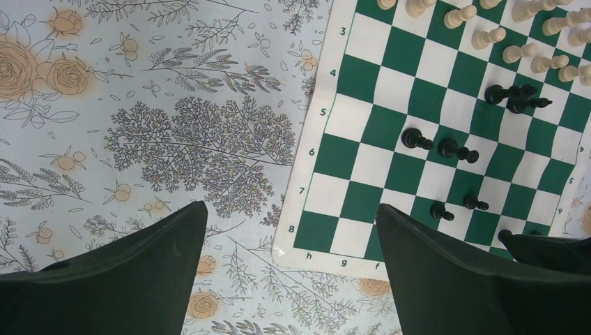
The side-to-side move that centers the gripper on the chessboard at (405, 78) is 4 in to the right.
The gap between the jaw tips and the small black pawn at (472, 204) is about 10 in.
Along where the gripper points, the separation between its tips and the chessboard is 7 in.
